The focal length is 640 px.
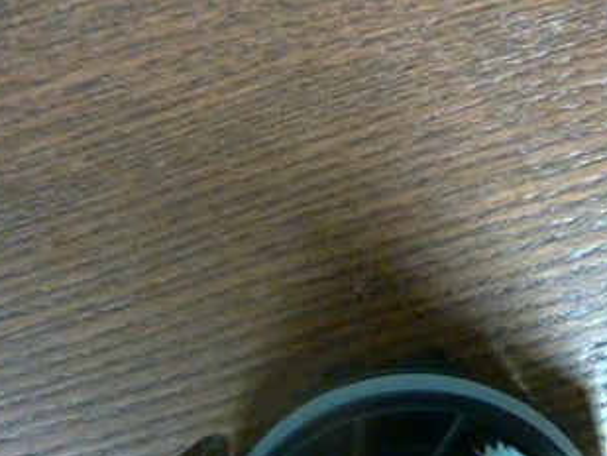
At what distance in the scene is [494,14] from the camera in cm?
9.4

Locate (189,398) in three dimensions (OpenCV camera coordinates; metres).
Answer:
(-0.017, 0.026, 0.103)

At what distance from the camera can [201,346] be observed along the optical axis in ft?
0.335

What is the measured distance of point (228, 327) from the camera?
0.101 metres

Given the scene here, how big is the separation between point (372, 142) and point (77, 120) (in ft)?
0.145

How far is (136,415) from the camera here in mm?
104

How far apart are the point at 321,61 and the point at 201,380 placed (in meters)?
0.052

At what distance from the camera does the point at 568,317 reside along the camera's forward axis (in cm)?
9.5

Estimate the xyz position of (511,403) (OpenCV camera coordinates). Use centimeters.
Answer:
(2.9, 2.4, 8.4)

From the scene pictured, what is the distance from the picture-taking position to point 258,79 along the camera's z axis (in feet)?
0.323

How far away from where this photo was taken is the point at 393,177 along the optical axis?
0.318 feet

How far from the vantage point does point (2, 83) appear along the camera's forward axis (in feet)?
0.338

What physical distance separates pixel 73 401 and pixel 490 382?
65 mm

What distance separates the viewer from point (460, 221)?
0.315 ft

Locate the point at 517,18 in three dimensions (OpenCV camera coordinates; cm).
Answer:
(3.3, -3.2, 9.3)

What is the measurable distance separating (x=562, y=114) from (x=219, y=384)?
68mm

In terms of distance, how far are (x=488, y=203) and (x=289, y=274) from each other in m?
0.032

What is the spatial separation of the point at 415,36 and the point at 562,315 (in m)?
0.049
